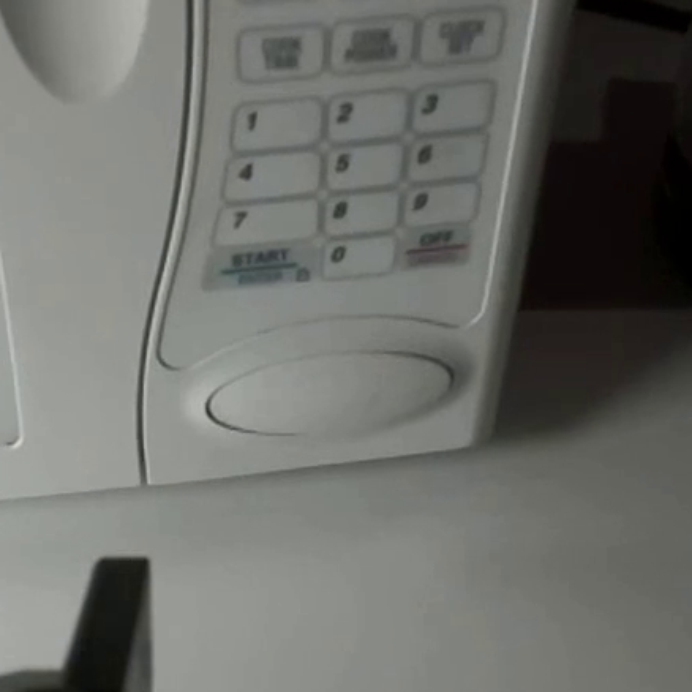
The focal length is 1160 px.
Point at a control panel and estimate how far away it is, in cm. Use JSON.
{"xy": [349, 142], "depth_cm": 25.0}
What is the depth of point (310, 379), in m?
0.296
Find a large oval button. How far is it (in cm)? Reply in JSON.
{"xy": [327, 391], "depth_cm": 30.0}
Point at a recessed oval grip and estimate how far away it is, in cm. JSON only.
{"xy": [73, 0], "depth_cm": 22.0}
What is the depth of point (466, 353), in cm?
30.0
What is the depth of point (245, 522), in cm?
33.4
